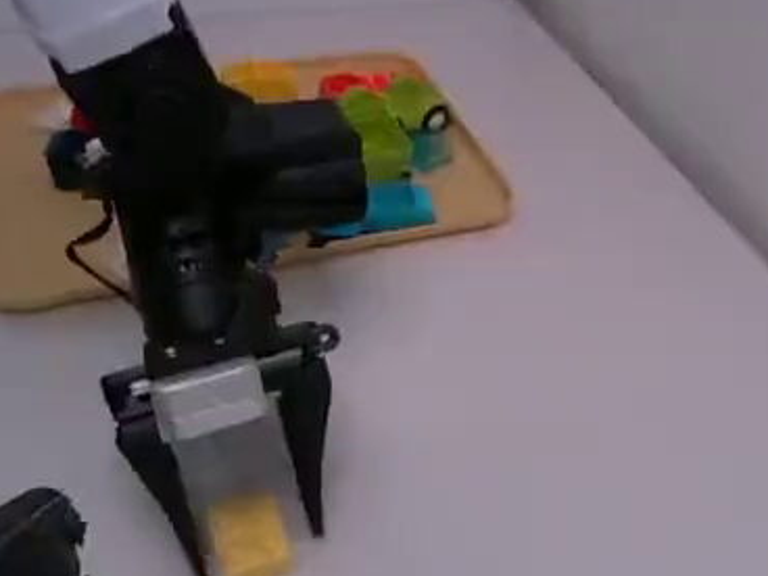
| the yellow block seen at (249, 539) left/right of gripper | left |
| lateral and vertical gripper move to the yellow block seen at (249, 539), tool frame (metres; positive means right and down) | (-0.107, 0.232) |
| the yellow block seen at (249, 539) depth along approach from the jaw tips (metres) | 0.217 |
